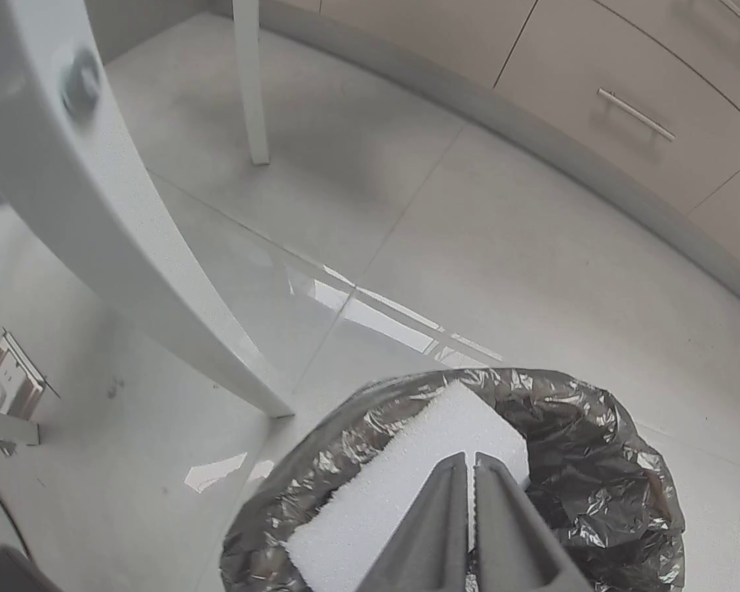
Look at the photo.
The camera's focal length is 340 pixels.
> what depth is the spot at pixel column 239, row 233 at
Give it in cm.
46.9 centimeters
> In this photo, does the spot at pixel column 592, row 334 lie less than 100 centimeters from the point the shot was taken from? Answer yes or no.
Yes
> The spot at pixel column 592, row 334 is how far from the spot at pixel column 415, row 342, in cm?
29.0 centimeters
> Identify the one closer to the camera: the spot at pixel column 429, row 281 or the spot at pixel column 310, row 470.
The spot at pixel column 310, row 470
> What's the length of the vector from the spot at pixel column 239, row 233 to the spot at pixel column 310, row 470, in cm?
39.8 centimeters
